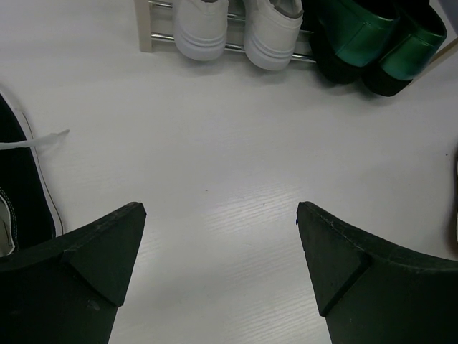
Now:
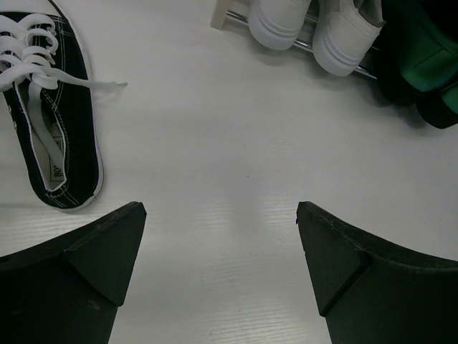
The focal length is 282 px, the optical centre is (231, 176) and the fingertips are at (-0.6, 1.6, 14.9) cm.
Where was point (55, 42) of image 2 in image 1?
out of view
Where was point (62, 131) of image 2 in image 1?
[4, 199]
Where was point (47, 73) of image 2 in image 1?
out of view
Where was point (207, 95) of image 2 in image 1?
[151, 120]
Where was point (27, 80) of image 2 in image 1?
out of view
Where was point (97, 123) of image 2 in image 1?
[45, 178]
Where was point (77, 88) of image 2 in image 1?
[14, 152]
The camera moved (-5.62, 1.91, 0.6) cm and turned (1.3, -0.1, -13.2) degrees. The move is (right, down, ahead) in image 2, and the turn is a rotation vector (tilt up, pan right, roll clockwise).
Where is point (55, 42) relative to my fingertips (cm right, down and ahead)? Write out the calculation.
Match in image 1: out of view, so can't triangulate
Depth by eye ≈ 26.3 cm
Right of the camera ≈ -16.7 cm
Down from the camera ≈ -12.7 cm
From the fingertips = (right, down, depth) − fingertips = (-16.7, -12.7, 26.3) − (-0.6, 1.6, 14.9) = (-16.1, -14.3, 11.4) cm
Is that point where the fingertips would close? no
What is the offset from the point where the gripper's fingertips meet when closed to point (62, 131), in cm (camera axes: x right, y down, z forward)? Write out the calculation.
Match in image 1: (4, 199)
Lens distortion: small
Corrected for the turn = (4, 199) rotated by (-1.3, 0.1, 13.2) degrees = (5, 153)
Shift in x = 5 − 62 = -57 px
Pixels from centre = 5 − 231 = -226 px
Depth = (focal length × move right − pixels from centre × move ahead) ÷ shift = (282 × (-5.62) − (-226) × 0.6) ÷ (-57) = (-1584.84 − (-135.6)) ÷ (-57) = -1449.24 ÷ (-57) = 25.4 cm
Right of the camera ≈ -15.5 cm
Down from the camera ≈ -4.1 cm
From the fingertips = (right, down, depth) − fingertips = (-15.5, -4.1, 25.4) − (-0.6, 1.6, 14.9) = (-14.9, -5.7, 10.5) cm
Is that point where the fingertips would close? no
